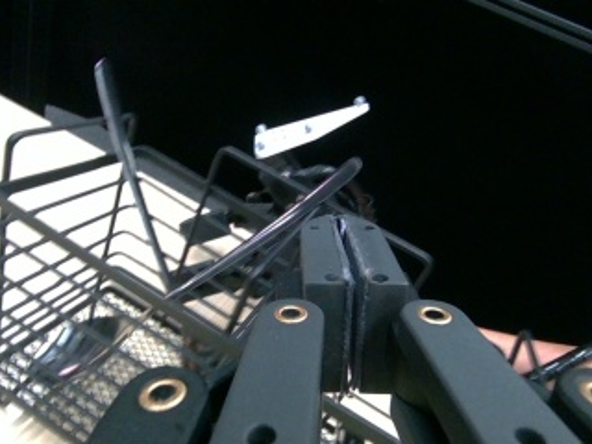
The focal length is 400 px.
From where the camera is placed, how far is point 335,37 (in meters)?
1.091

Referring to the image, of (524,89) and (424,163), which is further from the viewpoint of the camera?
(424,163)

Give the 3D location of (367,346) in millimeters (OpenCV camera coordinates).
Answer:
(15, 26, 82)

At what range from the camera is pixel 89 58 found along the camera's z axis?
55.06 inches

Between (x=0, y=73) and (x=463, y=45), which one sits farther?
(x=0, y=73)

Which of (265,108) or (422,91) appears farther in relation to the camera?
(265,108)

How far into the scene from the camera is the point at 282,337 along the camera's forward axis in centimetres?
6.4

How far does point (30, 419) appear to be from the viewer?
20.2 cm

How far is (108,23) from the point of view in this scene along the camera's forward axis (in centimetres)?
132.4

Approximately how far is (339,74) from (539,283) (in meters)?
0.827

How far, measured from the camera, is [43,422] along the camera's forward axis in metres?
0.176

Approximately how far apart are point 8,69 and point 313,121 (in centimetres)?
149.0

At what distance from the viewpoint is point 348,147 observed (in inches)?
46.80

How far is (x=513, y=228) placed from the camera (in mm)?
1105

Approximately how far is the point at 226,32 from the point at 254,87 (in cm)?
17.8

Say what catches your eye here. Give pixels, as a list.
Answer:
- curved handle (285, 222)

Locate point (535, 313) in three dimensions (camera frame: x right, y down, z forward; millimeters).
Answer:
(710, 271, 1172)

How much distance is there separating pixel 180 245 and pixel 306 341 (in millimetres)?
322
